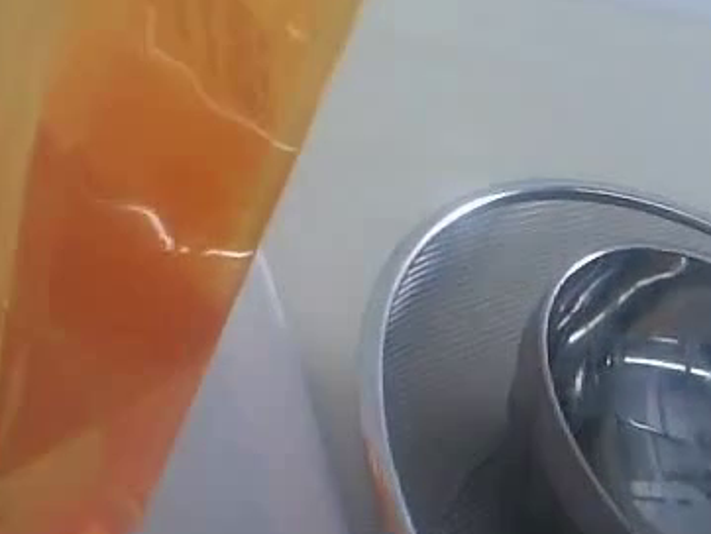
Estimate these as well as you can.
Q1. Estimate the distance between the camera and the spot at pixel (x=611, y=525).
A1. Approximately 23.8 cm.

Q2. Estimate the distance between the camera and the spot at pixel (x=374, y=246).
A2. Approximately 38.0 cm.

Q3. Estimate the distance between the camera and the spot at pixel (x=328, y=391).
A3. Approximately 32.2 cm.

Q4. Estimate the distance between the camera and the spot at pixel (x=256, y=413).
A4. Approximately 30.6 cm.

Q5. Estimate the distance between the camera and the spot at pixel (x=385, y=407).
A5. Approximately 23.1 cm.

Q6. Estimate the distance between the camera and the spot at pixel (x=619, y=293).
A6. Approximately 30.3 cm.

